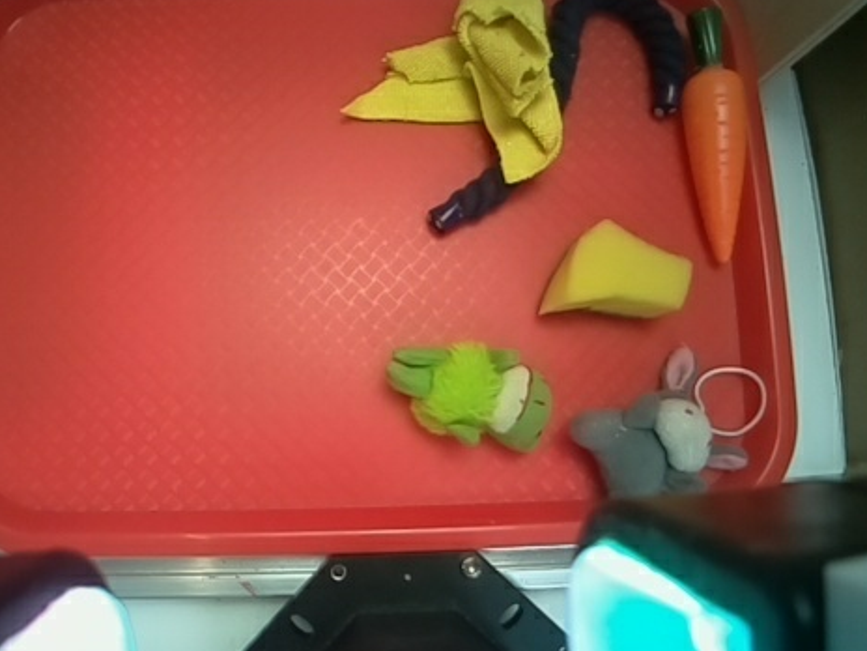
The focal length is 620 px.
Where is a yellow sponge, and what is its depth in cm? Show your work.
Position in the image: (619, 272)
Edges: (559, 266), (691, 271)
Span in pixels = √((691 - 559)² + (271 - 266)²) = 132 px
Actual span ≈ 6.4 cm
Depth = focal length · actual span / span in pixels = 620 · 6.4 / 132 = 30.1 cm
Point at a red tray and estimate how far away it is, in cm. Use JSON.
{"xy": [161, 253], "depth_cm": 30.0}
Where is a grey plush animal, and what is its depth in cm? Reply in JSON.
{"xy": [654, 434], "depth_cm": 27.3}
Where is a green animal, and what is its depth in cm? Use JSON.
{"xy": [471, 393], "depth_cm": 27.1}
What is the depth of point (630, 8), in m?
0.302
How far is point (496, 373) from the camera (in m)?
0.276
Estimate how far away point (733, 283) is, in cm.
30.0
